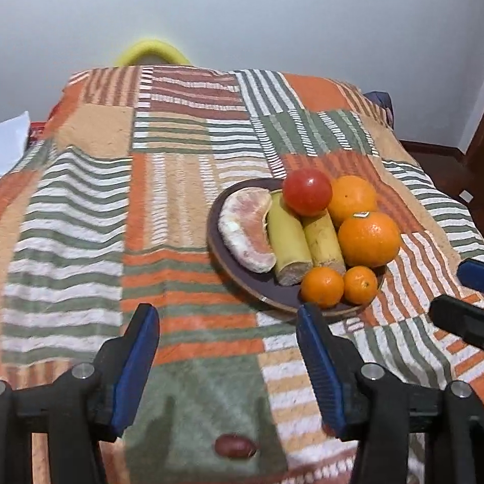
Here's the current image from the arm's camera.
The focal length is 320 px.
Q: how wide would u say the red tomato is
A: 1.9 in
